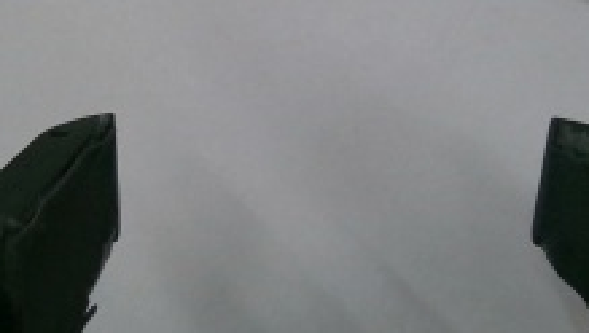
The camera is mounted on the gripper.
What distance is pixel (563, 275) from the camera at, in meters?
about 0.095 meters
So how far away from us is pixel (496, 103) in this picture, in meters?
about 0.162 meters
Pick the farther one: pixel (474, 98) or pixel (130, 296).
pixel (474, 98)
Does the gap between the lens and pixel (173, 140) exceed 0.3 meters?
no
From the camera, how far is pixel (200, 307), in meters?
about 0.135 meters
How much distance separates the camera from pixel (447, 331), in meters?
about 0.129 meters
